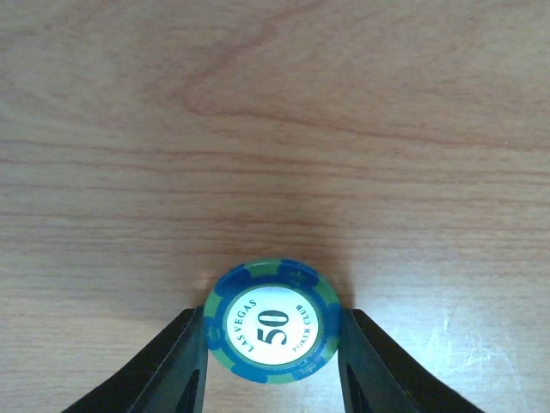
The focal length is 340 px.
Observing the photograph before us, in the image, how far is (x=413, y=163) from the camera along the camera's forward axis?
0.083m

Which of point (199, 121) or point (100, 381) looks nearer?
point (199, 121)

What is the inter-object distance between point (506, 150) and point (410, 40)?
0.119ft

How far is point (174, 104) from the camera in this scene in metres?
0.080

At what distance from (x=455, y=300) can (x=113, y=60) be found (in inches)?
4.28

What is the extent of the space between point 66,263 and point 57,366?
0.118ft

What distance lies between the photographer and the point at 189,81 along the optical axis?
79mm

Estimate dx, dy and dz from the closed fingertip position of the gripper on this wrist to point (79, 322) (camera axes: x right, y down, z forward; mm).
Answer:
(-57, -1, 3)

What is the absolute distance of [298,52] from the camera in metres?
0.077

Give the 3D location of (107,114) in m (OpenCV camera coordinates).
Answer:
(-0.040, -0.023, 0.081)

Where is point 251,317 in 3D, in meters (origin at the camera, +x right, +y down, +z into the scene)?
(-0.005, 0.029, 0.088)

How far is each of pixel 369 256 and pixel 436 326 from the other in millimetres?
31

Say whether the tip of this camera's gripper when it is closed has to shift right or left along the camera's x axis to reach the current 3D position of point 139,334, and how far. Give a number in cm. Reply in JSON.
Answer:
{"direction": "left", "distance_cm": 4.0}

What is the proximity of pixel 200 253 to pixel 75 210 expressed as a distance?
35 millimetres

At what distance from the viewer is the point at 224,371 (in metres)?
0.102

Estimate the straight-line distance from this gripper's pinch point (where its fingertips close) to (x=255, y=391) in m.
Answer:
0.025

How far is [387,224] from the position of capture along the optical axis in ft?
0.289

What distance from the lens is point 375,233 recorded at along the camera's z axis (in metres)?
0.089

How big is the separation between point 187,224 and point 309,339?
4.4 cm

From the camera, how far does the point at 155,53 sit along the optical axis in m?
0.077

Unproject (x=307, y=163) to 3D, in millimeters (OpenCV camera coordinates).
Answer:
(9, -11, 84)

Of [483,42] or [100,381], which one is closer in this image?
[483,42]

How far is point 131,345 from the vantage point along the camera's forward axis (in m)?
0.100

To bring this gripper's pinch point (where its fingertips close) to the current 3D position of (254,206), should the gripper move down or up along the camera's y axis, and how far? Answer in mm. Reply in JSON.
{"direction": "up", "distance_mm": 35}
